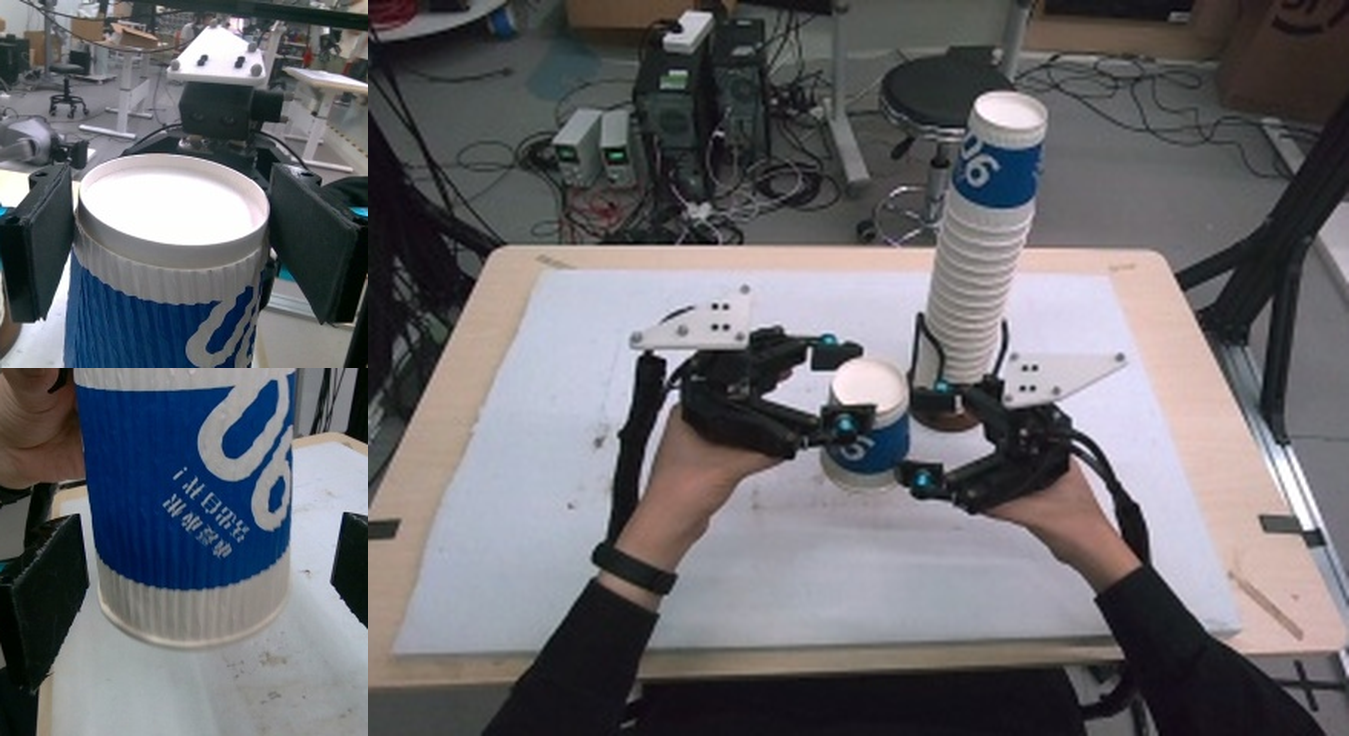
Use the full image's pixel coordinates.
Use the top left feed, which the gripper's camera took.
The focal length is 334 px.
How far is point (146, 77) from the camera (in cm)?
347.0
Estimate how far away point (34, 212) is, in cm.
7.8
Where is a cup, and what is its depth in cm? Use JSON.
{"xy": [169, 253], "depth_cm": 8.0}
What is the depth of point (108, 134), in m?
2.836
